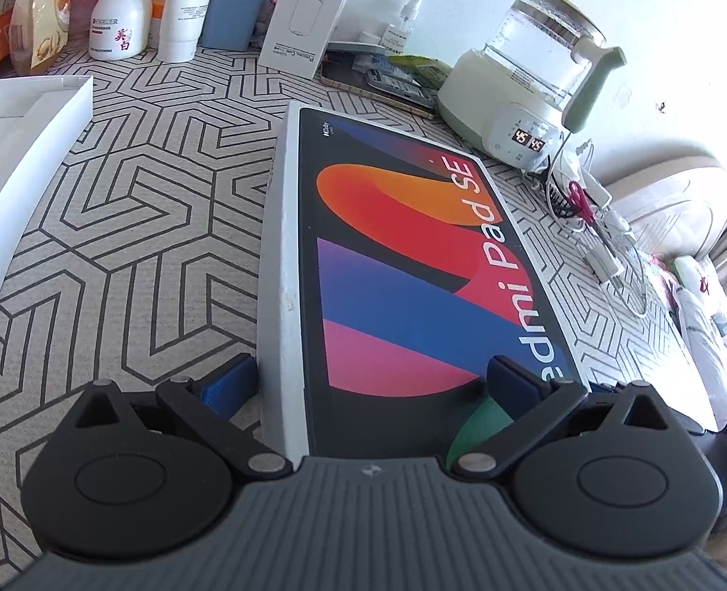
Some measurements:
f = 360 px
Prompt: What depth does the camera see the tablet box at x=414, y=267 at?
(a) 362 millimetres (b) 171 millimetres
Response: b

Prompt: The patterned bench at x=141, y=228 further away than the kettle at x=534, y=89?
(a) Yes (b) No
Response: b

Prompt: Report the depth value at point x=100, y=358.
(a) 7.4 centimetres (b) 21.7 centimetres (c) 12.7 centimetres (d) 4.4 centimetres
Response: c

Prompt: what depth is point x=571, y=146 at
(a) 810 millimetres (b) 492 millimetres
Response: b

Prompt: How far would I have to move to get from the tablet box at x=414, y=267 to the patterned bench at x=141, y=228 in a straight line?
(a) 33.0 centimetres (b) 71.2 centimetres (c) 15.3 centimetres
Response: c

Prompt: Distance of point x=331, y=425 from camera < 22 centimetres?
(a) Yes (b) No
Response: a

